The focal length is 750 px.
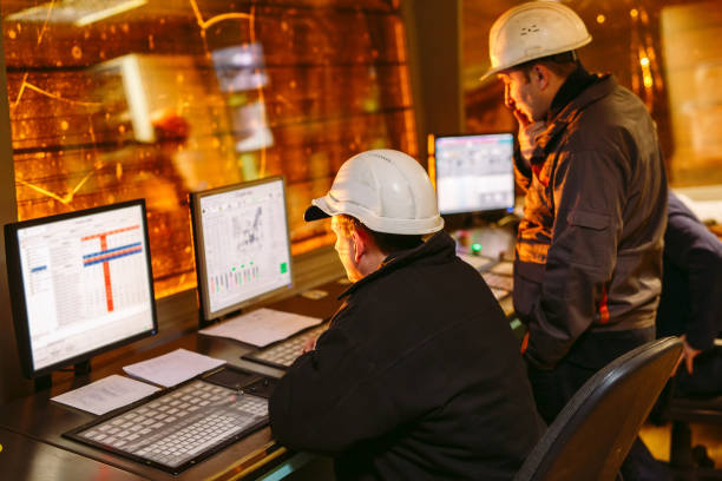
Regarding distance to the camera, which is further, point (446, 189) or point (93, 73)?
point (446, 189)

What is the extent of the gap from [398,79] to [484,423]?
275 centimetres

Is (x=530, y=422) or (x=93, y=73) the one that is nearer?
(x=530, y=422)

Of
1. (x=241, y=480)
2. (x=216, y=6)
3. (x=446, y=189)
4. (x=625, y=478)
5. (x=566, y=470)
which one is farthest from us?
(x=446, y=189)

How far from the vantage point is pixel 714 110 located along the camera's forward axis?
12.8 ft

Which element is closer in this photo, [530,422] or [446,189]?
[530,422]

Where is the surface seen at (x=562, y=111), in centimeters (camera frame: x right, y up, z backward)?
(60, 38, -222)

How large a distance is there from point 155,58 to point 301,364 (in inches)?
57.8

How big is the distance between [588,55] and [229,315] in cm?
243

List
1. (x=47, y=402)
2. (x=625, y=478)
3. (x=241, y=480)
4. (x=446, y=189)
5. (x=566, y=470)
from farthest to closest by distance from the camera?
(x=446, y=189)
(x=625, y=478)
(x=47, y=402)
(x=241, y=480)
(x=566, y=470)

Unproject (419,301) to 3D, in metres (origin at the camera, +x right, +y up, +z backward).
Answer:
(0.12, -0.12, -1.52)

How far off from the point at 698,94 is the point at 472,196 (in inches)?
53.8

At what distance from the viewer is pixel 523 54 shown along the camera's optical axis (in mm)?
2238

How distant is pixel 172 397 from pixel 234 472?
0.40 meters

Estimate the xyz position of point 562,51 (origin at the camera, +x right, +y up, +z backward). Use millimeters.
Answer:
(600, 565, -2230)

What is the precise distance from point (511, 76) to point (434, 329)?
1.12m

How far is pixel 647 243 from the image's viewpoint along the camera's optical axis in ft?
7.43

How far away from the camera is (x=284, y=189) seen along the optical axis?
2602 mm

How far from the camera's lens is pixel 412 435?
153 centimetres

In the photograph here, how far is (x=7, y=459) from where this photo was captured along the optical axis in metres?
1.64

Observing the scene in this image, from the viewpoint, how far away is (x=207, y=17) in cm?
279

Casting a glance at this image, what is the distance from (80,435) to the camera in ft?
5.62

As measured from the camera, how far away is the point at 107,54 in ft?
8.05
